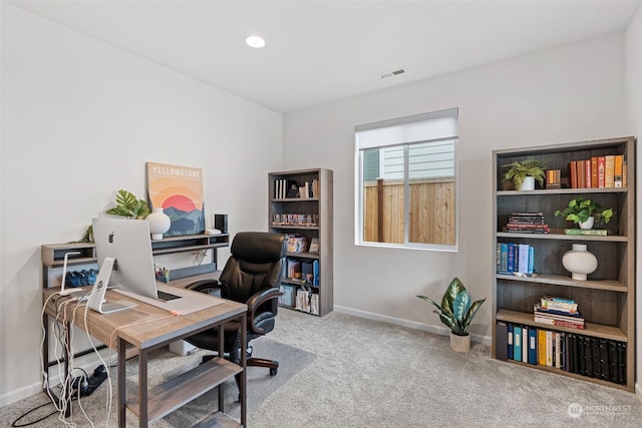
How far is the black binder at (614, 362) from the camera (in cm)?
223.0
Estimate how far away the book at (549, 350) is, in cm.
244.9
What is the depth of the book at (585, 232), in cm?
233.2
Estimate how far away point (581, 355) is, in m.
2.338
